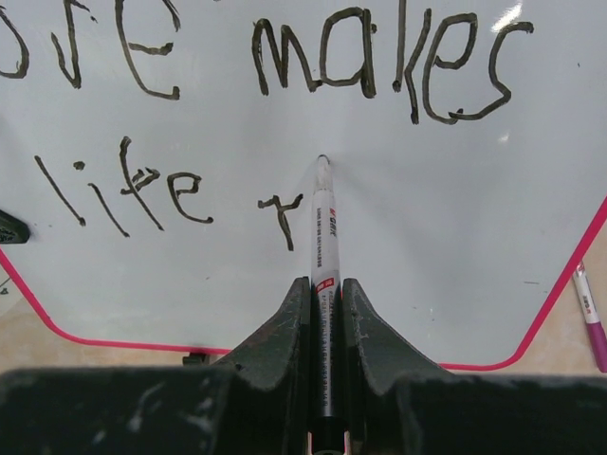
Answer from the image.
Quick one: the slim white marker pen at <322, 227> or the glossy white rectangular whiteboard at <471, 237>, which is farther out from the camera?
the glossy white rectangular whiteboard

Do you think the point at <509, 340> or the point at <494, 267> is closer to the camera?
the point at <494, 267>

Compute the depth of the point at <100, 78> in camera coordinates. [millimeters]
approx. 185 millimeters

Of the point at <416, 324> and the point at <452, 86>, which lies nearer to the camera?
the point at <452, 86>

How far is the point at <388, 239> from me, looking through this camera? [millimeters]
approx. 226 millimeters

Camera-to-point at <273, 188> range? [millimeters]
approx. 213 millimeters

